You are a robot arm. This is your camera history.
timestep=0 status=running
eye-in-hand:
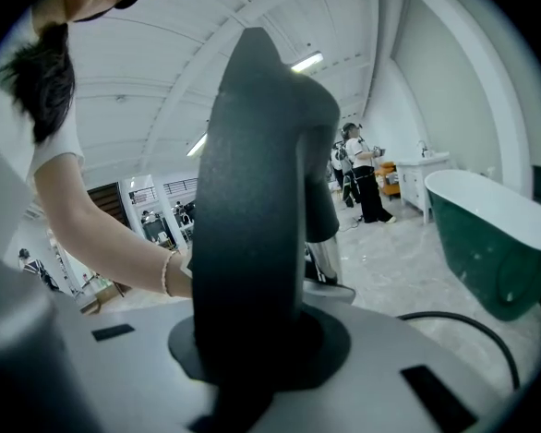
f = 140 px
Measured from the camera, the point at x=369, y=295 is 0.84m away.
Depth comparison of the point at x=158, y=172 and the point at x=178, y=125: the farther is the point at x=158, y=172.
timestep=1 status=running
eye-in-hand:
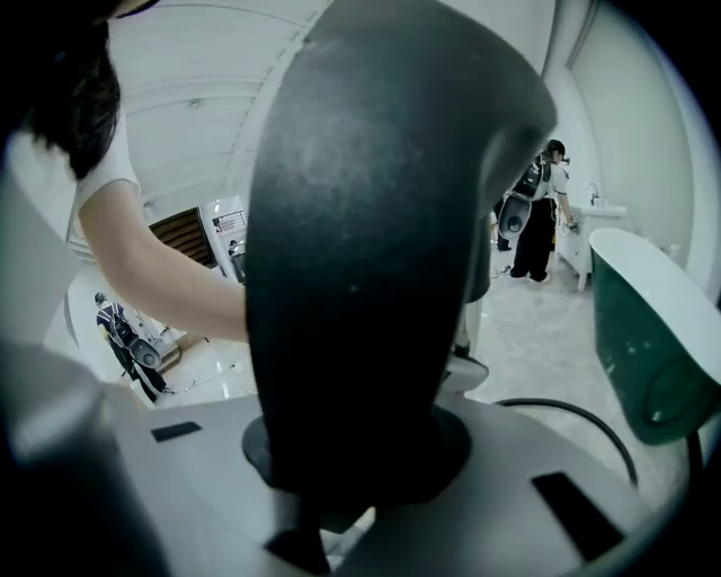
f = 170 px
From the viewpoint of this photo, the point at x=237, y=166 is 2.15m away.
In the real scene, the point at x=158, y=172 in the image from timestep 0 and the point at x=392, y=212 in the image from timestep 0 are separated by 5.56m, point to point.
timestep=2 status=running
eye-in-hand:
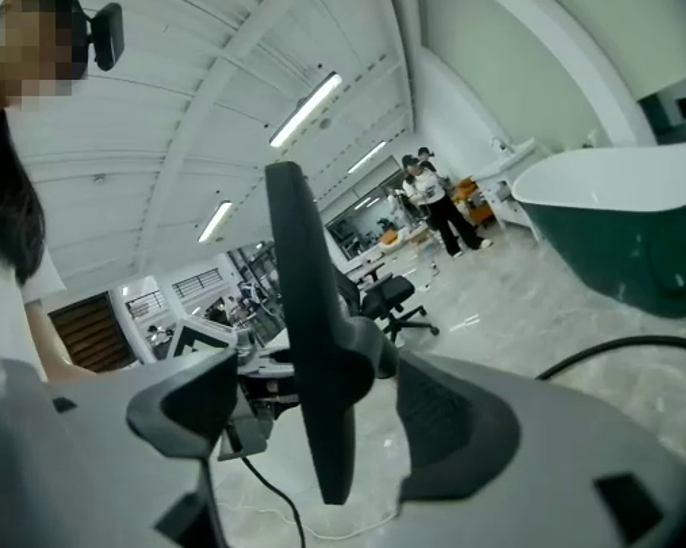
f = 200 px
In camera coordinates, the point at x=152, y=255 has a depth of 2.83m.
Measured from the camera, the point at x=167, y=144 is 1.38m away.
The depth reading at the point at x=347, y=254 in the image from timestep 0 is 1.43m.
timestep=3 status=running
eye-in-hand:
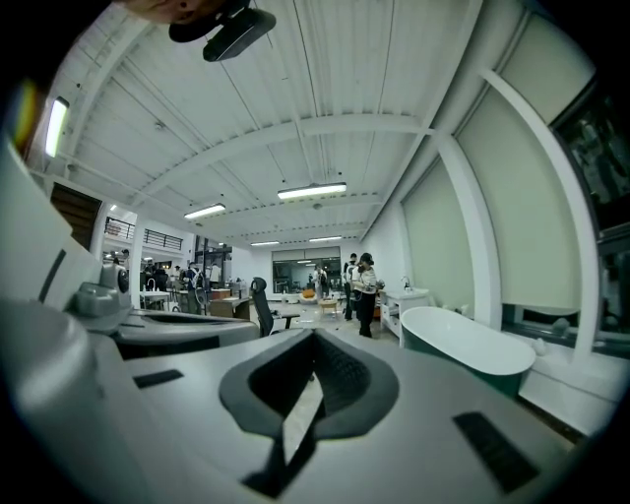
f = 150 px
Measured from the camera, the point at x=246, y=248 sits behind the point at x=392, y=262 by 1.19m.
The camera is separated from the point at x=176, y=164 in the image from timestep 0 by 3.61m.
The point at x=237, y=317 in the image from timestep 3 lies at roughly 2.63m from the camera.
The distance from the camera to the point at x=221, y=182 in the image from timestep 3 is 2.30m.
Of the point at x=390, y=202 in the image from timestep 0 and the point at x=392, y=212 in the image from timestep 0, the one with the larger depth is the point at x=390, y=202 in the image from timestep 0.
